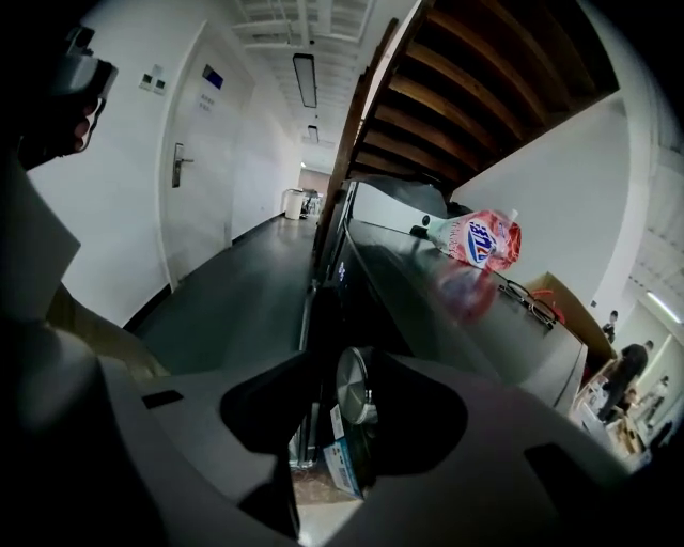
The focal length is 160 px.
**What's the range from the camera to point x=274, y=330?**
3.4 ft

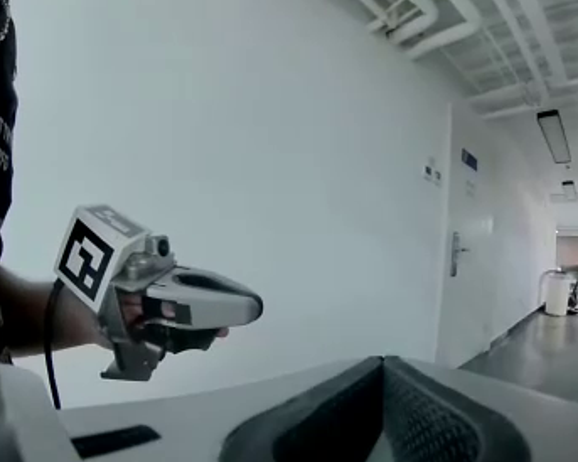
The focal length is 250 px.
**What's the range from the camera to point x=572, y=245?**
9.8 ft

